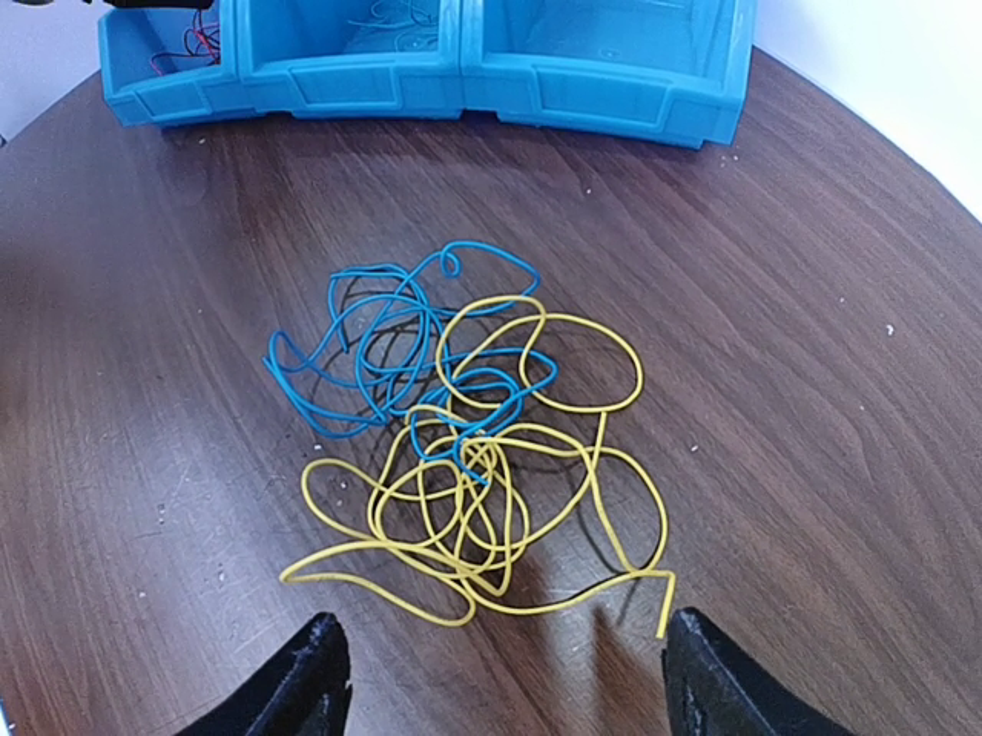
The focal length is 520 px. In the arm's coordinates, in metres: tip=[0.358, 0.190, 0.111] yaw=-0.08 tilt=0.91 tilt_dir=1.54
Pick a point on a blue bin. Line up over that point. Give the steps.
Blue bin: pixel (639, 52)
Going straight down, the gripper lands at: (522, 632)
Gap right in the image ~ 0.099 m
Gap up in the image ~ 0.364 m
Image right, in the arm's axes = (cos(yaw), sin(yaw)) = (cos(-0.08), sin(-0.08)) = (0.997, -0.080)
Image up, in the arm's axes = (-sin(yaw), cos(yaw)) = (0.080, 0.997)
Move = gap right * image right + gap up * image up = 0.099 * (0.997, -0.080) + 0.364 * (0.080, 0.997) = (0.128, 0.355) m
New position = tip + move = (0.358, 0.190) + (0.128, 0.355) = (0.486, 0.545) m
Distance to move = sqrt(0.128**2 + 0.355**2) = 0.377 m
Lined up before moving (within 0.02 m)? 0.377 >= 0.02, so no
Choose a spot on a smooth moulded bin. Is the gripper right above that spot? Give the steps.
Smooth moulded bin: pixel (192, 92)
Going straight down, the gripper lands at: (522, 632)
Gap right in the image ~ -0.219 m
Gap up in the image ~ 0.313 m
Image right, in the arm's axes = (cos(yaw), sin(yaw)) = (cos(-0.08), sin(-0.08)) = (0.997, -0.080)
Image up, in the arm's axes = (-sin(yaw), cos(yaw)) = (0.080, 0.997)
Move = gap right * image right + gap up * image up = -0.219 * (0.997, -0.080) + 0.313 * (0.080, 0.997) = (-0.193, 0.330) m
New position = tip + move = (0.358, 0.190) + (-0.193, 0.330) = (0.165, 0.520) m
Distance to move = sqrt((-0.193)**2 + 0.330**2) = 0.382 m
Lined up (within 0.02 m)? 0.382 >= 0.02, so no
